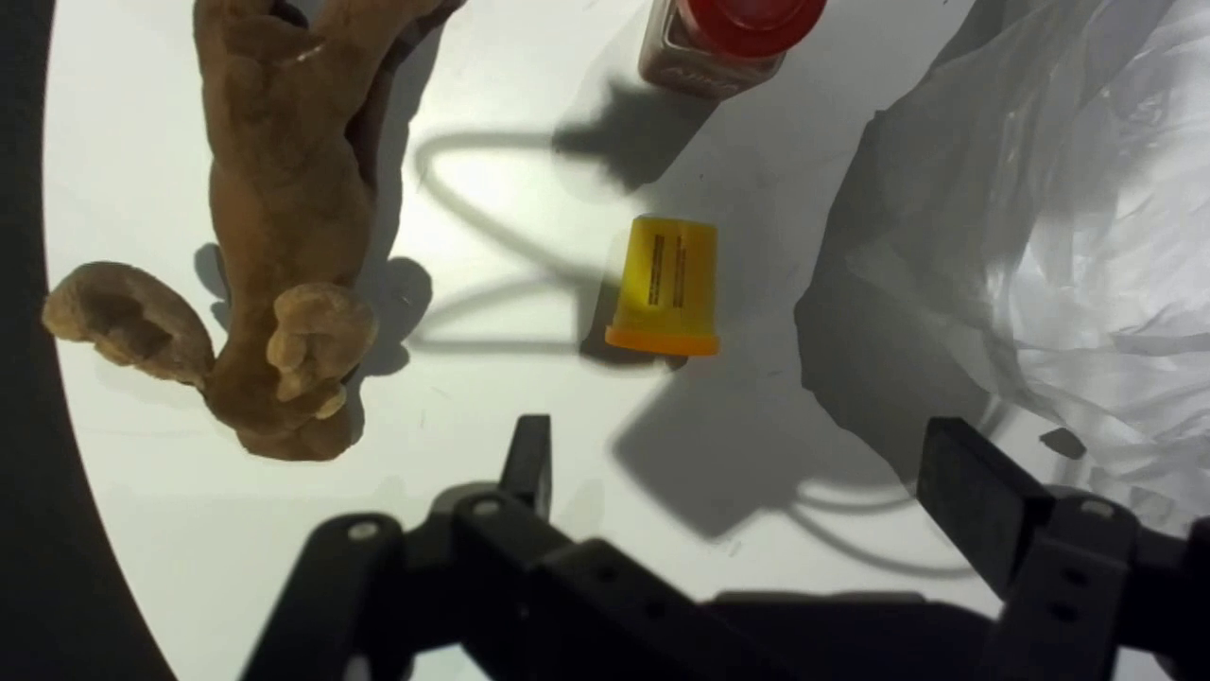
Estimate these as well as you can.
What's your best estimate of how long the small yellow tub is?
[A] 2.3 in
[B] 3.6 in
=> [A] 2.3 in
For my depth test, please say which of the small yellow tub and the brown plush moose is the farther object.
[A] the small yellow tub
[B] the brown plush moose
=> [A] the small yellow tub
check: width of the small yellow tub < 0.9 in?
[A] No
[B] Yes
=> [A] No
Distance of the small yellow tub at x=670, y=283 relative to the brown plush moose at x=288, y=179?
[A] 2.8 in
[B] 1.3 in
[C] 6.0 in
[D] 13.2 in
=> [C] 6.0 in
